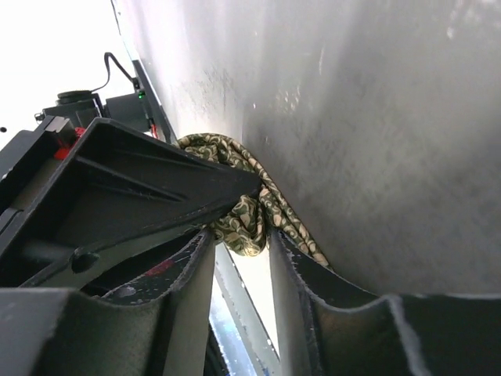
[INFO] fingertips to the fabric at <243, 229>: 1.2 cm
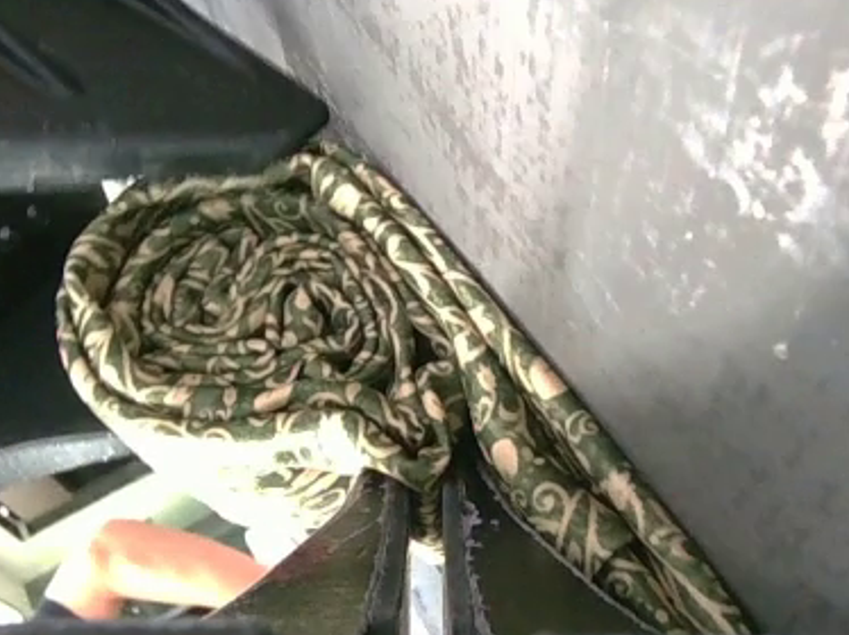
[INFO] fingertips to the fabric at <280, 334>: 3.5 cm
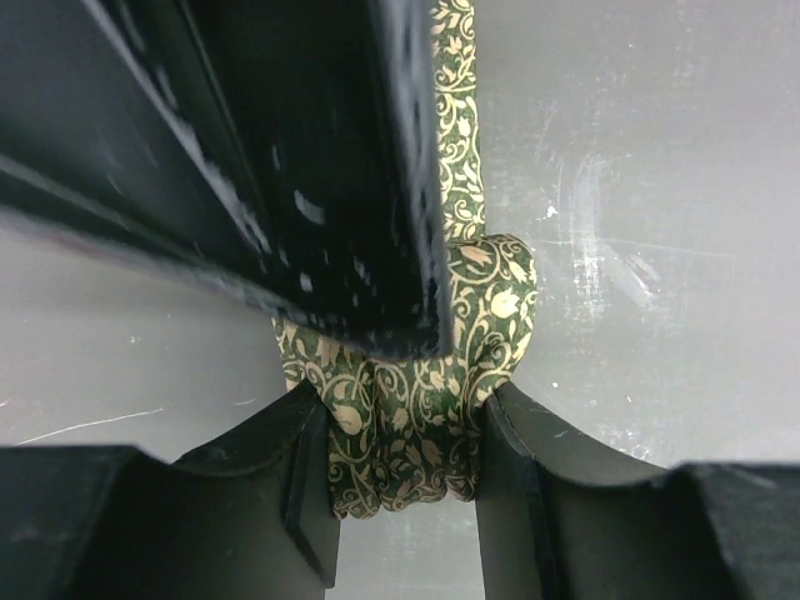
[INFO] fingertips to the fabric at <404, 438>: 4.7 cm
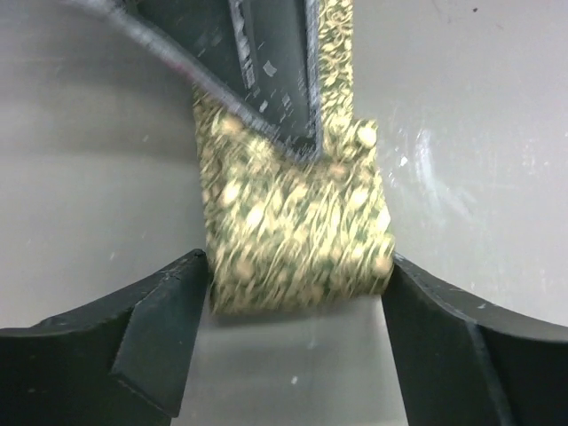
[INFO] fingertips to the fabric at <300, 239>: 3.1 cm
